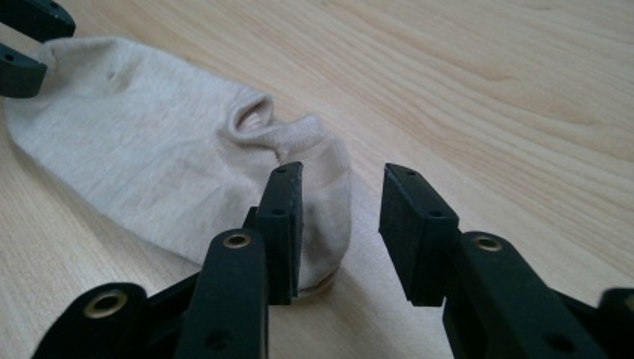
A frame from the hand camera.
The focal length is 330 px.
> is the spot at pixel (337, 189) closer than 7.8 centimetres to the camera
Write 1 for yes and 0 for no.
0
> Point to the sock. Write skip for anything that's not in the picture.
(150, 163)
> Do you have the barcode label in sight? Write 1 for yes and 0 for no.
0
> What's the distance from my viewpoint to the spot at pixel (621, 255)? A rough figure will do. Spell it out.
thirteen centimetres
